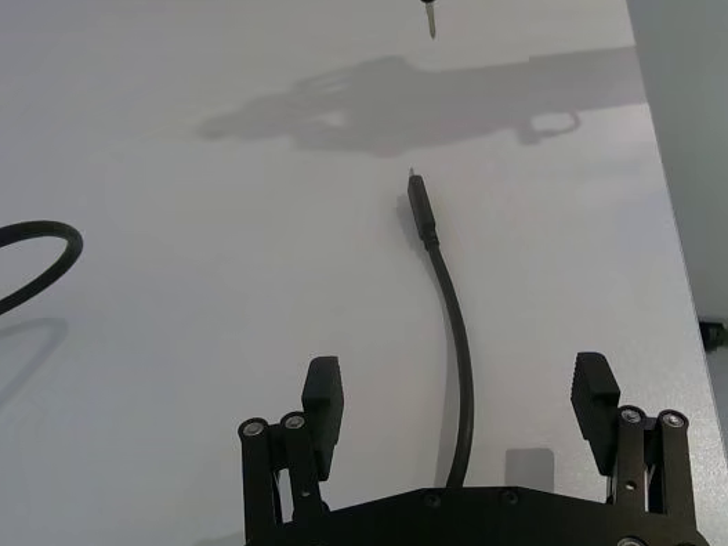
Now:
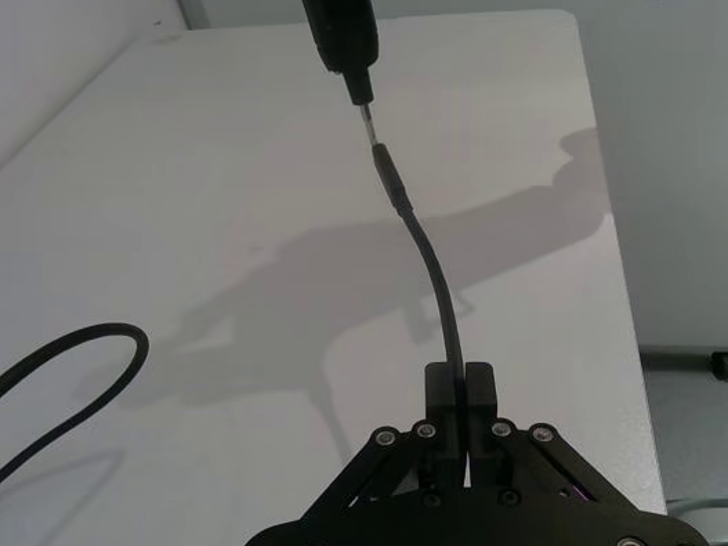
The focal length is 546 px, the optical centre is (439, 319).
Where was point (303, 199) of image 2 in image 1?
[284, 89]
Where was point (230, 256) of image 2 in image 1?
[191, 146]
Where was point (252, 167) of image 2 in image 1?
[223, 50]
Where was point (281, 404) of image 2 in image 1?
[246, 322]
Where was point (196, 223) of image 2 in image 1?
[151, 107]
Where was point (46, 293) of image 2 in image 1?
out of view
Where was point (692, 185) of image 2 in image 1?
[702, 141]
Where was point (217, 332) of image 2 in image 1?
[170, 233]
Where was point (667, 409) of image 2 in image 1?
hidden
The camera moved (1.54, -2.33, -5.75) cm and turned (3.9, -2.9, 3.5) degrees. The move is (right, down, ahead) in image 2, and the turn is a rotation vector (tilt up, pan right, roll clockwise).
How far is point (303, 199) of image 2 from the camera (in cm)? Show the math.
Same point in image 1: (284, 89)
Lens distortion: small
With the camera's turn undone = (284, 89) rotated by (-3.9, 2.9, -3.5) degrees = (305, 143)
Shift in y = 143 - 199 = -56 px
Pixels from centre = 143 - 319 = -176 px
Depth = (focal length · move down - pixels from centre · move ahead) / shift = (546 · (-2.33) - (-176) · (-5.75)) / (-56) = (-1272.18 - 1012) / (-56) = -2284.18 / (-56) = 40.8 cm
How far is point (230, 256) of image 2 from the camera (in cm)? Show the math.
Same point in image 1: (191, 146)
Lens distortion: small
With the camera's turn undone = (191, 146) rotated by (-3.9, 2.9, -3.5) degrees = (219, 203)
Shift in y = 203 - 256 = -53 px
Pixels from centre = 203 - 319 = -116 px
Depth = (focal length · move down - pixels from centre · move ahead) / shift = (546 · (-2.33) - (-116) · (-5.75)) / (-53) = (-1272.18 - 667) / (-53) = -1939.18 / (-53) = 36.6 cm
